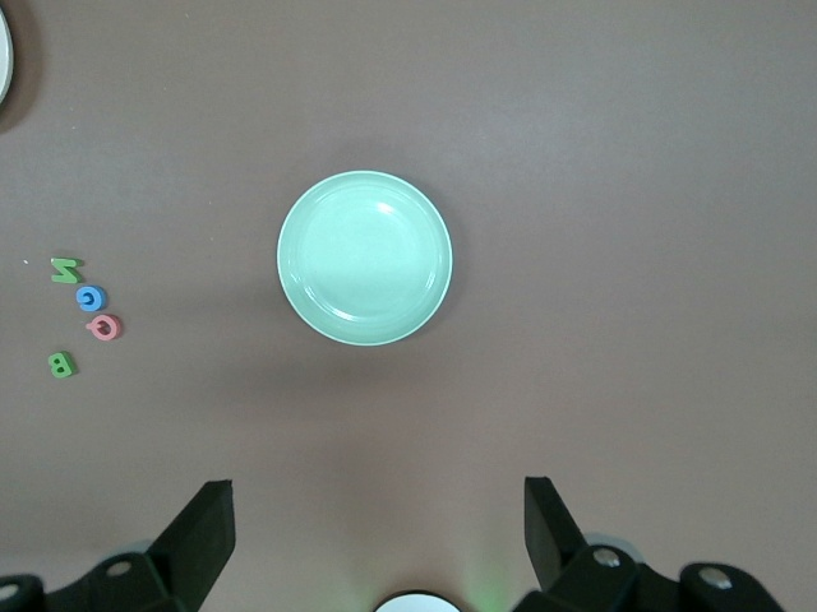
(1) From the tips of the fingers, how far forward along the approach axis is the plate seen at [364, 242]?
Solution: 0.424m
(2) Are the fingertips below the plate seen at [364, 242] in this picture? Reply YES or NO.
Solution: YES
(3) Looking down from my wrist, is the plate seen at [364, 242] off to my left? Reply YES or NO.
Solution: YES
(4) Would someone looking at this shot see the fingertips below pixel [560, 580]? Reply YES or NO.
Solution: NO
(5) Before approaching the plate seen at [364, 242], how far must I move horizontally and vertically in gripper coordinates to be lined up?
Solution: left: 0.040m, then up: 0.087m
